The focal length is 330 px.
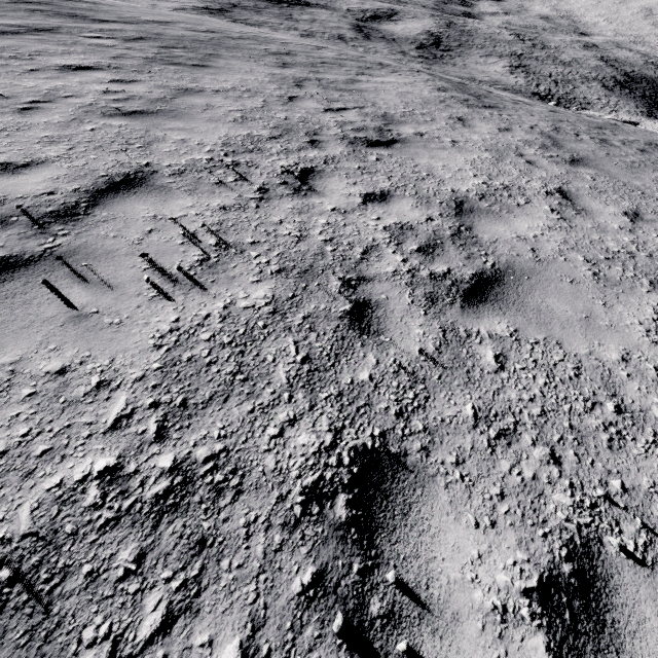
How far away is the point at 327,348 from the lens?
2383 mm

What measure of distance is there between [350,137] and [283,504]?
20.2ft

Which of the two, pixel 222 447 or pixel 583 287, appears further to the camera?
pixel 583 287

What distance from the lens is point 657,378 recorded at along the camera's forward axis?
2.62 metres

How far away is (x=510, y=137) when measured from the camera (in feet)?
24.2

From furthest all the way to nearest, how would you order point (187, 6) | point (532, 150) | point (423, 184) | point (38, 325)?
point (187, 6) > point (532, 150) > point (423, 184) > point (38, 325)

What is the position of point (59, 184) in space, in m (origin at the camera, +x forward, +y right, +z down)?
(3.45, -2.83, -1.51)

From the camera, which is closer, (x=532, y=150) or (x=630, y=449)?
(x=630, y=449)

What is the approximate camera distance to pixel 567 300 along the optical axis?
3.21 meters

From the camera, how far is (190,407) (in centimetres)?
194

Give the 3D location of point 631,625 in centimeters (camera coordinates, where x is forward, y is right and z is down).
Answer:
(149, 138, 135)

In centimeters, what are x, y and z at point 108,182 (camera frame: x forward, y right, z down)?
(362, -243, -161)

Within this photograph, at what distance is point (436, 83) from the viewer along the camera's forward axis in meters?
11.7

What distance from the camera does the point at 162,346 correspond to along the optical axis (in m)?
2.20

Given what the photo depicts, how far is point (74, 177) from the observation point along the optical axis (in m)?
3.59

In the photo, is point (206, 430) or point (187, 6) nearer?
point (206, 430)

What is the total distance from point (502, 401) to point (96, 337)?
2.77 meters

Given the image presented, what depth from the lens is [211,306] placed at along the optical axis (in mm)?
2508

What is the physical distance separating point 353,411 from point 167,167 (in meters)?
3.89

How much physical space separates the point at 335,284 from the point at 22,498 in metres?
2.34

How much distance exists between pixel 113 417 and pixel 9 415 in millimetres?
517

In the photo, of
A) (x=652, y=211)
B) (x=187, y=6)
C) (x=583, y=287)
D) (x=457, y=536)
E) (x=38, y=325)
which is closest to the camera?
(x=457, y=536)

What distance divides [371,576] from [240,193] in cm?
380
